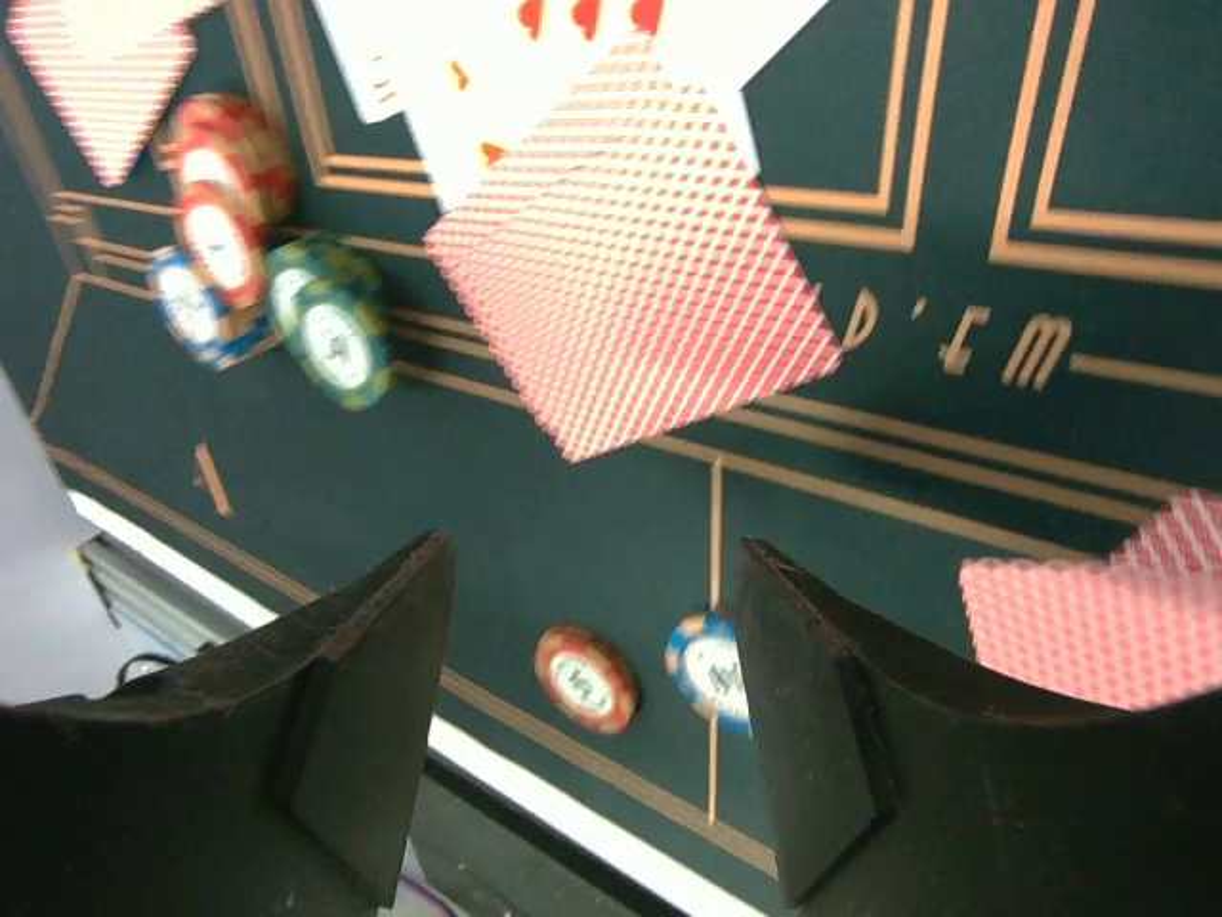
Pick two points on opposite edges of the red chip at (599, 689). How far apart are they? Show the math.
True size ≈ 4.0 cm
Edges: (544, 634), (629, 719)
Size in pixels = √((629 - 544)² + (719 - 634)²) = 120 px
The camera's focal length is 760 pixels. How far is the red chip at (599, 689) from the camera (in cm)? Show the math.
Distance from the camera = focal length × true size / size in pixels = 760 × 4.0 / 120 = 25.3 cm
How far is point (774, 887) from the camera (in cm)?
25.8
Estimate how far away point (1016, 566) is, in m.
0.150
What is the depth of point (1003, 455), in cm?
14.2
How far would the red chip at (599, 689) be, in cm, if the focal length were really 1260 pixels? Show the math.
Distance from the camera = focal length × true size / size in pixels = 1260 × 4.0 / 120 = 42.0 cm
